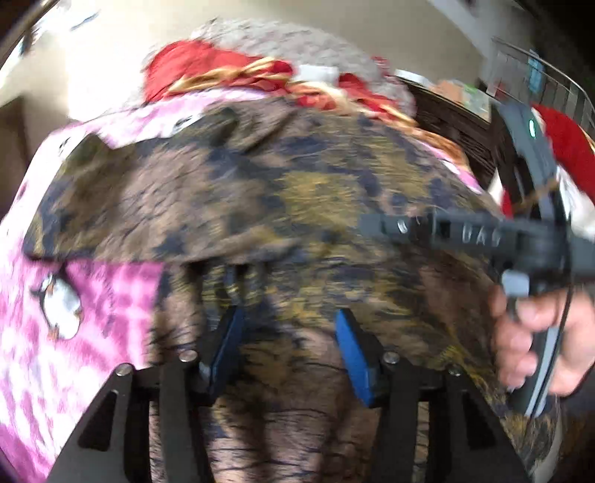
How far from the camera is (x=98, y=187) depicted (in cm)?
13.5

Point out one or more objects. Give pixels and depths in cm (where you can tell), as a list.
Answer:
- pillow (290, 40)
- blanket (93, 297)
- shirt (297, 193): 18.9 cm

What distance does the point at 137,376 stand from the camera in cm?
6.4

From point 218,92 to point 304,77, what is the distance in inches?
21.90

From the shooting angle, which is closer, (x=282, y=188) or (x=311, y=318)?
(x=311, y=318)

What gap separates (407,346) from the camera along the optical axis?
118mm

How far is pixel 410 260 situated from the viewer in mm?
169

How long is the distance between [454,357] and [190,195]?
22.0 cm

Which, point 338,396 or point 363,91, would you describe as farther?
point 363,91

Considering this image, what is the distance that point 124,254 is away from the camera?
119mm

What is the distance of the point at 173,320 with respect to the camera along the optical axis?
10.3 cm

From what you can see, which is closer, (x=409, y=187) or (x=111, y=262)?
(x=111, y=262)

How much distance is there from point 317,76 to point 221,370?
93.3cm

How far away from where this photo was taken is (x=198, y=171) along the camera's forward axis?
0.535ft

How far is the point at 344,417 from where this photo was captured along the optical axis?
0.291ft

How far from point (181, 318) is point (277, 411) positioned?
0.215 ft

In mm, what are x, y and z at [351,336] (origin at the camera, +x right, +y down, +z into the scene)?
(27, 34, 88)

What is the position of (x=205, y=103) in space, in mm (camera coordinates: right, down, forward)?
(-112, -206, 247)
